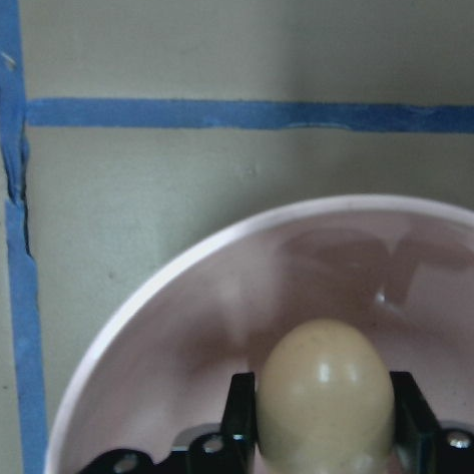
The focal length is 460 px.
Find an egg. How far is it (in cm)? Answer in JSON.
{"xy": [325, 389], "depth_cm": 13.2}
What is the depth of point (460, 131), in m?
0.172
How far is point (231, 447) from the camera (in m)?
0.112
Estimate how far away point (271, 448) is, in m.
0.135
